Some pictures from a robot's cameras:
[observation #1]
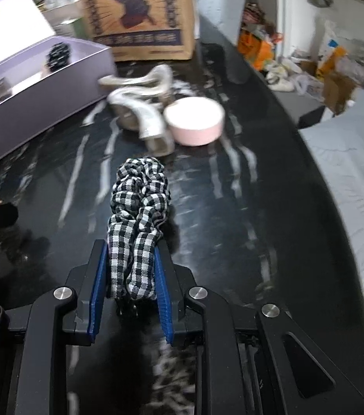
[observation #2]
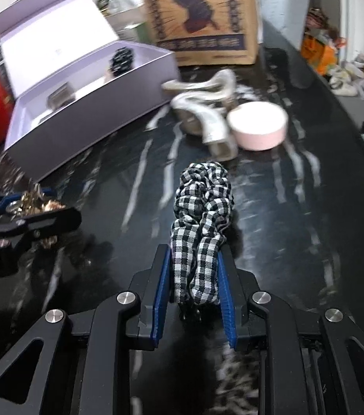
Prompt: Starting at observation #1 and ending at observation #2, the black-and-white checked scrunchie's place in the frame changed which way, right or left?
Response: Right.

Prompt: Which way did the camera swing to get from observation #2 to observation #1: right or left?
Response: Right.

